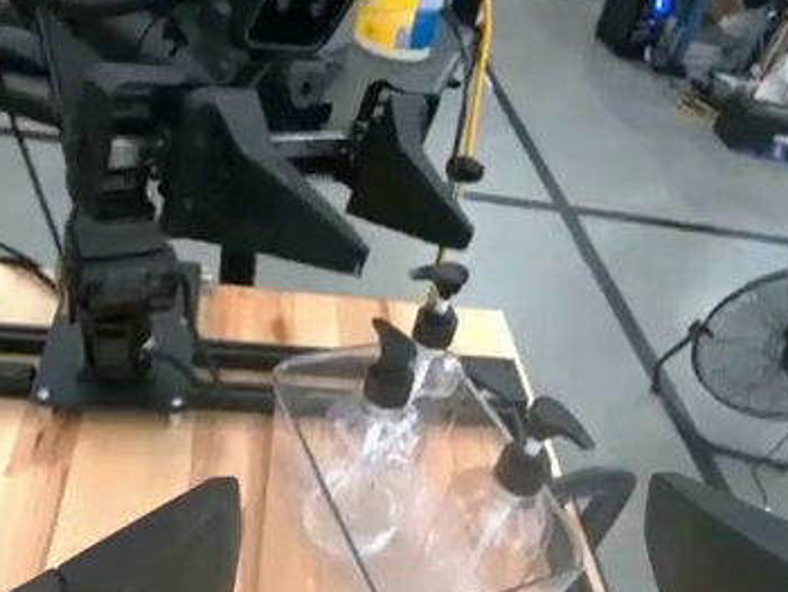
- What distance separates the bottle at (435,327) from the camera? Measure in centimeters.
- roughly 52.4 cm
